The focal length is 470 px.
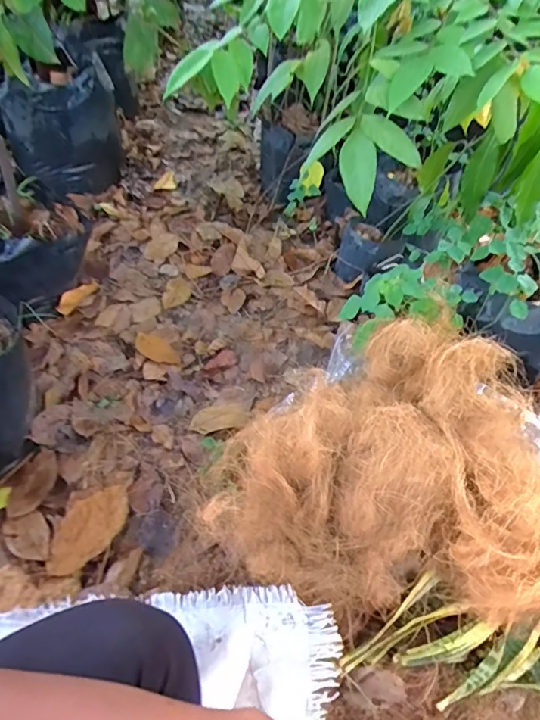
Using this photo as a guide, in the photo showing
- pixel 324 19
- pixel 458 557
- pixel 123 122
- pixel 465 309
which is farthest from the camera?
pixel 123 122

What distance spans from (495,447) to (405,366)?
6.26 inches

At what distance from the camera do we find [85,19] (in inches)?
54.96

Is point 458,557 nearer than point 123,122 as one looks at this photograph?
Yes

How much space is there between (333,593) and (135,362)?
1.613 ft

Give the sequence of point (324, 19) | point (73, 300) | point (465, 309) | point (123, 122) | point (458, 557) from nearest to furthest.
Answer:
point (458, 557) < point (324, 19) < point (465, 309) < point (73, 300) < point (123, 122)

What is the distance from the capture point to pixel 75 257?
83.6 centimetres

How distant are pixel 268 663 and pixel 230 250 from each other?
79.5 centimetres

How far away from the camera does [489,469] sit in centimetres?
56.1

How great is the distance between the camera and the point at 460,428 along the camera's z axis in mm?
578

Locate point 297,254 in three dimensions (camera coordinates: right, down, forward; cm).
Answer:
(6.1, -23.6, 105.6)

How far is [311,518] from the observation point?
22.85 inches

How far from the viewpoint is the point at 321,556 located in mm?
570

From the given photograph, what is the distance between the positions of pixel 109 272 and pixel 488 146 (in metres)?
0.74

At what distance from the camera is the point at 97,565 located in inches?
23.62

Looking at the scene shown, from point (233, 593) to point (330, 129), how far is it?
1.736 ft

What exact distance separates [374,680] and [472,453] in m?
0.28

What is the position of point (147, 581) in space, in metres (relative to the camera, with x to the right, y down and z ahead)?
(-0.156, 0.283, 0.597)

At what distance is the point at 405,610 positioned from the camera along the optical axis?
54.4cm

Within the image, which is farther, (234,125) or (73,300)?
(234,125)

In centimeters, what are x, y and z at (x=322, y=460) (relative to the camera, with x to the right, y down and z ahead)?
(6.4, 12.3, 57.6)

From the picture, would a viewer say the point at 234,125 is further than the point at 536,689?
Yes

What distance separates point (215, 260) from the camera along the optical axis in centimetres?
104.5
